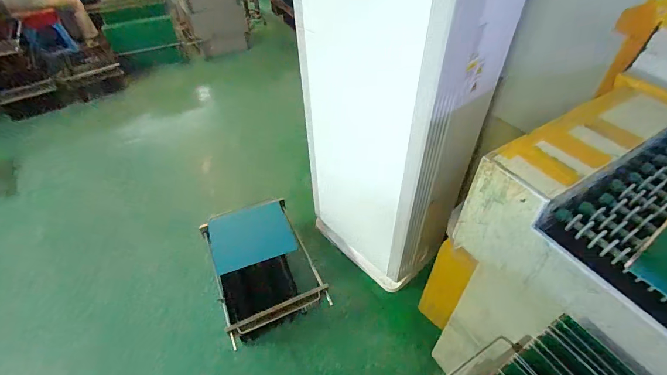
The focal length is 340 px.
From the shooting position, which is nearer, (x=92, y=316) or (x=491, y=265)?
(x=491, y=265)

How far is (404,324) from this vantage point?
5.170ft

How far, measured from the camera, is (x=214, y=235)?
159.5 centimetres

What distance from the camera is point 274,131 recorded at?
9.050 feet

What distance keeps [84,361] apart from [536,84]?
2147mm

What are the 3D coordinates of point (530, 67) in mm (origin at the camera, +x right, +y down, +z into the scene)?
(695, -425, 1188)

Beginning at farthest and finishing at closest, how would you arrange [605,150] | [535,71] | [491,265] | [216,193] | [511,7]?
[216,193] > [535,71] > [511,7] > [491,265] > [605,150]

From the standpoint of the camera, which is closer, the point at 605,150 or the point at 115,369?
the point at 605,150

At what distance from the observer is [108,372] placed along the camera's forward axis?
1.465m

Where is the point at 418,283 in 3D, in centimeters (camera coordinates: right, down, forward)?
(40.1, 44.8, 157.9)

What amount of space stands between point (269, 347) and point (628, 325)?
1.322 meters

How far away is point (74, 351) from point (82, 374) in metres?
0.130

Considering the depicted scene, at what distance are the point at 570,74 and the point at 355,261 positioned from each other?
1.197 m

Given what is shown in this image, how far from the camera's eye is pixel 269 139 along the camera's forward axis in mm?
2657

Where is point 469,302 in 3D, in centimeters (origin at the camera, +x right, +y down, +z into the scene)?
(38.0, 31.9, 93.8)

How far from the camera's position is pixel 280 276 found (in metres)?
1.541

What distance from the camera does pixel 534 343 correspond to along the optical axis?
0.552 m

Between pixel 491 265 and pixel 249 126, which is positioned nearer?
pixel 491 265

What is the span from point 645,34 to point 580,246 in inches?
25.99

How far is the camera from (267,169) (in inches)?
94.53

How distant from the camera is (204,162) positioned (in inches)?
95.38

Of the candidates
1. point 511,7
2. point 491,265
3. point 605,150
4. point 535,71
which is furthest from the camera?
point 535,71

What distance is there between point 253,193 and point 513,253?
1.748 meters
